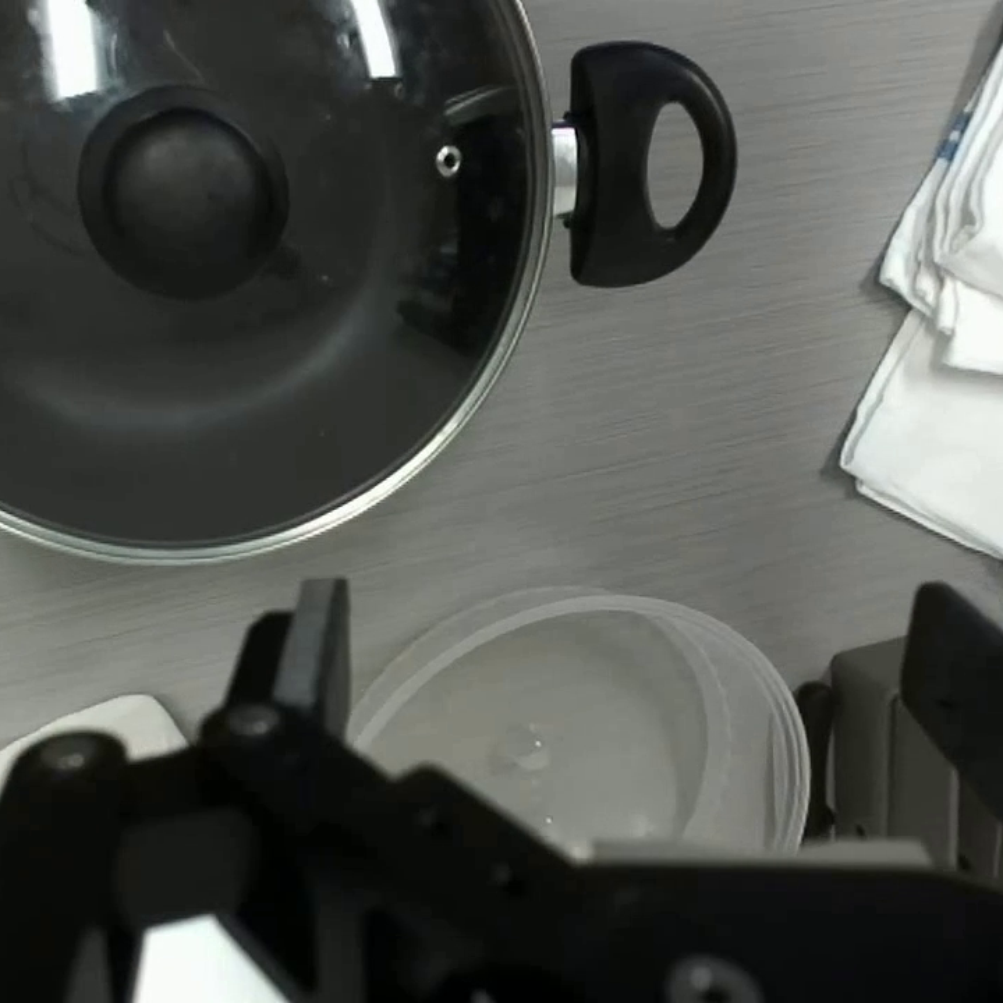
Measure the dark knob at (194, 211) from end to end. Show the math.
Real size: about 5.6 cm
Edges: (99, 123), (258, 269)
Size in the image = sqrt((258 - 99)^2 + (269 - 123)^2) = 216 px
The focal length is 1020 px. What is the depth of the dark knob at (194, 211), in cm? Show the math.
Distance from the camera = focal length * real size / size in the image = 1020 * 5.6 / 216 = 26.4 cm
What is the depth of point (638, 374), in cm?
49.2
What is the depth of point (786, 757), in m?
0.549
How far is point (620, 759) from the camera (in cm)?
55.3
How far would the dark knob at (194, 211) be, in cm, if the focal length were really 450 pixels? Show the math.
Distance from the camera = focal length * real size / size in the image = 450 * 5.6 / 216 = 11.7 cm
